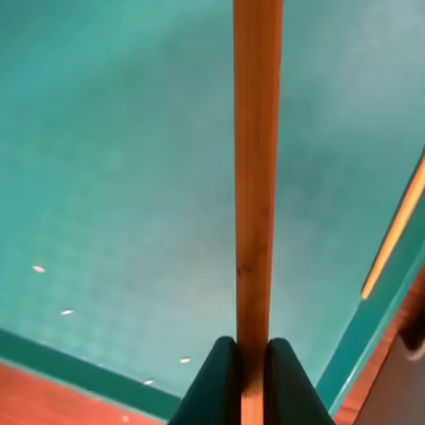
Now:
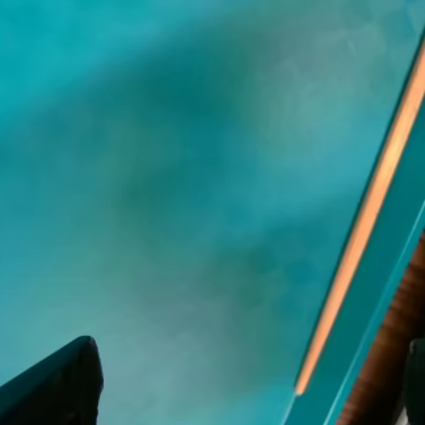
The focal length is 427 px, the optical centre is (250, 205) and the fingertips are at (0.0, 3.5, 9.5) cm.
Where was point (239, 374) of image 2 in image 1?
[317, 278]
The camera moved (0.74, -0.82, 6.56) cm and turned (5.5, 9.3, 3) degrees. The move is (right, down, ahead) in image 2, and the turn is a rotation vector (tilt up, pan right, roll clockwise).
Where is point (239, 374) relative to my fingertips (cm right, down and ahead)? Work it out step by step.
Same point in image 1: (317, 278)
Lens distortion: small
Corrected for the turn = (317, 278) rotated by (-5.5, -9.3, -3) degrees = (253, 318)
Shift in y = 318 - 374 = -56 px
Pixels from centre = 318 - 205 = 113 px
Depth = (focal length * move down - pixels from centre * move ahead) / shift = (427 * (-0.82) - 113 * 6.56) / (-56) = (-350.14 - 741.28) / (-56) = -1091.42 / (-56) = 19.5 cm
Right of the camera = (x - centre x) * depth / focal length = (239 - 250) * 19.5 / 427 = -0.5 cm
Down from the camera = (y - centre y) * depth / focal length = (374 - 205) * 19.5 / 427 = 7.7 cm
From the fingertips = (right, down, depth) - fingertips = (-0.5, 7.7, 19.5) - (0.0, 3.5, 9.5) = (-0.5, 4.2, 10.0) cm
Between the fingers? no
